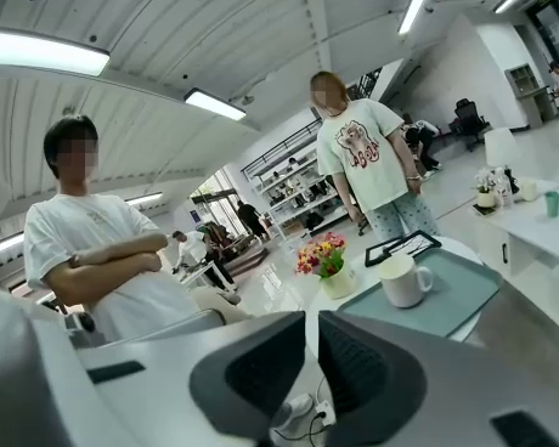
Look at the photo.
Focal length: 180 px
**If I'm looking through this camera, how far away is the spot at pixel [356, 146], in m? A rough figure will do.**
Looking through the camera, the spot at pixel [356, 146] is about 0.9 m away.

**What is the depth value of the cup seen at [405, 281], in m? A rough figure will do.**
The camera is separated from the cup seen at [405, 281] by 0.3 m.

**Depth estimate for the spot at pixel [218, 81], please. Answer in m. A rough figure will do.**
Seen from the camera, the spot at pixel [218, 81] lies at a depth of 2.1 m.

